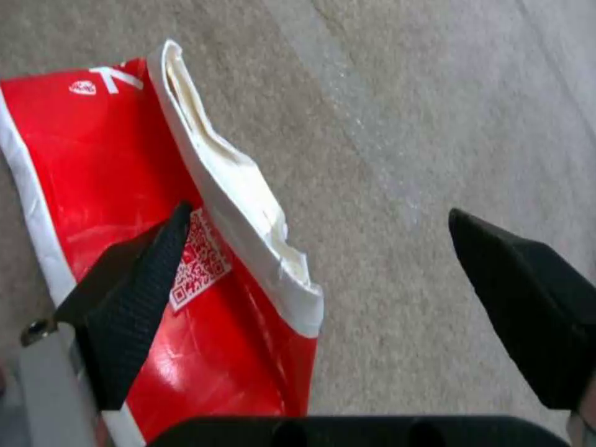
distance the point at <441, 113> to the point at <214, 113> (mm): 231
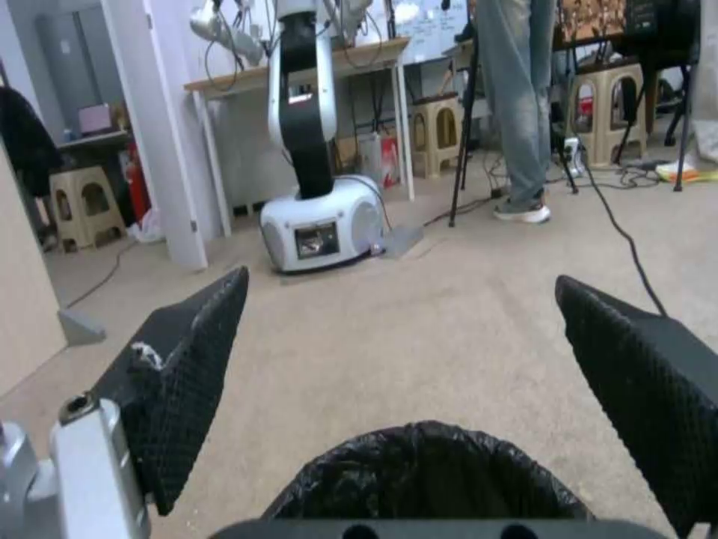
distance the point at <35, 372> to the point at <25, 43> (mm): 3224
